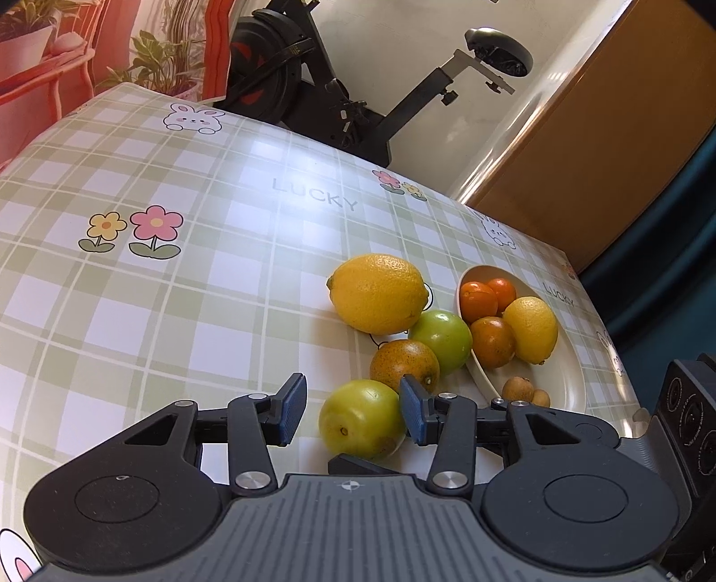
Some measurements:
1. Which edge of the photo, right or left, is the plate at [560, 376] farther from?
Options: left | right
left
2. If you stood behind the camera looking the way it points, which hand would be on the side of the plate at [560, 376]: right or left?
Options: left | right
right
